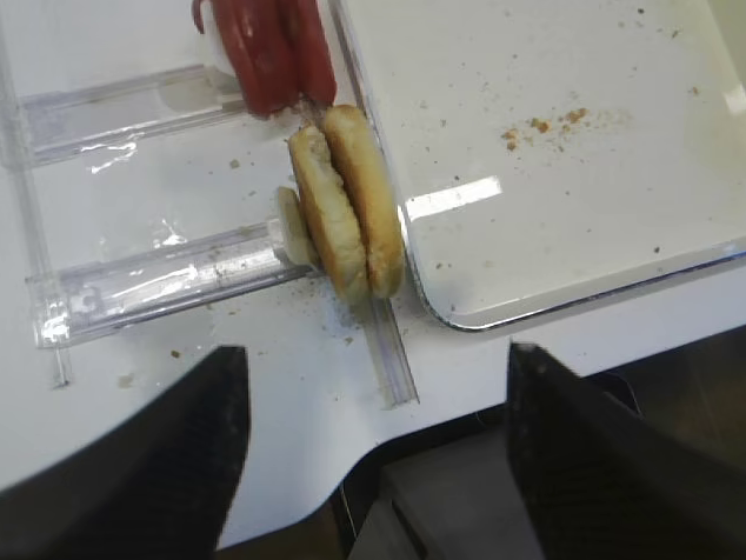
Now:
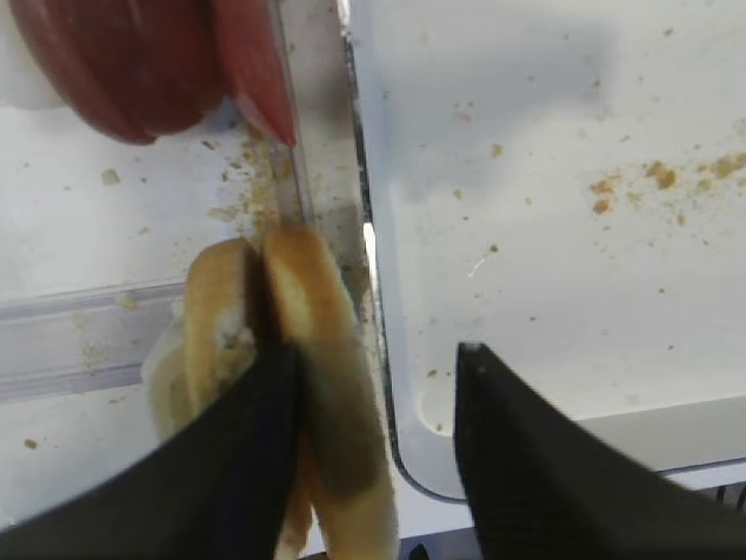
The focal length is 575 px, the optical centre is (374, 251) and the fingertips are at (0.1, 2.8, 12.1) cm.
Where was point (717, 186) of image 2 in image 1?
[573, 127]
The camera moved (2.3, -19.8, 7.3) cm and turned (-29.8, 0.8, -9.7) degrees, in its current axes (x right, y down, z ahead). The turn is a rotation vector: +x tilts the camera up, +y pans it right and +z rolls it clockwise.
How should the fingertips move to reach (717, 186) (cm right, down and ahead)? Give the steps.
In image 1: (573, 127)
Lens distortion: small
With the camera's turn undone = (573, 127) rotated by (29.8, -0.8, 9.7) degrees = (673, -209)
Disparity in y = -209 - 186 = -395 px
Pixels from centre = -209 - 251 = -460 px
Depth = (focal length * move down - pixels from centre * move ahead) / disparity = (575 * (-19.8) - (-460) * 7.3) / (-395) = (-11385 - (-3358)) / (-395) = -8027 / (-395) = 20.3 cm
Right of the camera ~ 11.9 cm
Down from the camera ~ -2.3 cm
From the fingertips = (right, down, depth) - fingertips = (11.9, -2.3, 20.3) - (0.1, 2.8, 12.1) = (11.8, -5.1, 8.2) cm
Would closing now pinch that exact spot? no
